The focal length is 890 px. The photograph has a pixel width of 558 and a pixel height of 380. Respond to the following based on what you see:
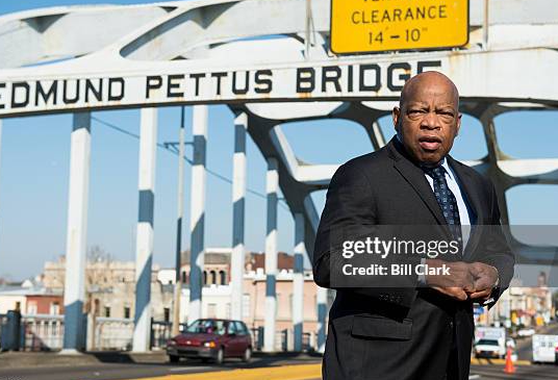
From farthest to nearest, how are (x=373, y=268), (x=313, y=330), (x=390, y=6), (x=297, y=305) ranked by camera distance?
1. (x=313, y=330)
2. (x=297, y=305)
3. (x=390, y=6)
4. (x=373, y=268)

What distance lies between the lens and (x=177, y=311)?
35567 mm

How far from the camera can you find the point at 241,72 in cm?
1494

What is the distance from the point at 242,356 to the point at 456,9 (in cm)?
1504

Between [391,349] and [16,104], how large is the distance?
14250 mm

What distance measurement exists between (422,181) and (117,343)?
30447mm

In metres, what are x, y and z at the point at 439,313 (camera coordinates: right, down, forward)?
(0.41, 0.32, 2.29)

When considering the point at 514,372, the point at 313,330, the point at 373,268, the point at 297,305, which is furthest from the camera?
the point at 313,330

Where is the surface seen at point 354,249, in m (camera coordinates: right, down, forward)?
(0.18, 0.15, 2.19)

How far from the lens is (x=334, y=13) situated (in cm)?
1523

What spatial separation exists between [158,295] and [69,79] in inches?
2432

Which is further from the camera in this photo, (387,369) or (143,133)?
(143,133)

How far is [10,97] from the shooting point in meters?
15.5

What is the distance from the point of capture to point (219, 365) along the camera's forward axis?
23379 millimetres

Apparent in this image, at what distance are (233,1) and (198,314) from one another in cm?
1508

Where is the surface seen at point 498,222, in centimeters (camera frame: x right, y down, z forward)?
(64, 9, 260)

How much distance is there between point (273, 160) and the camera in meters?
38.1

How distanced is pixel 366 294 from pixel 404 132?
0.50m

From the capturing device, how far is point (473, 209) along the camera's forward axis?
99.1 inches

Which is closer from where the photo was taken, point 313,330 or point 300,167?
point 300,167

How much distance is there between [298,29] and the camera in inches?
692

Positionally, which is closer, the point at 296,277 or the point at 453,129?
the point at 453,129

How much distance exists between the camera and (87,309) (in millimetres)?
76892
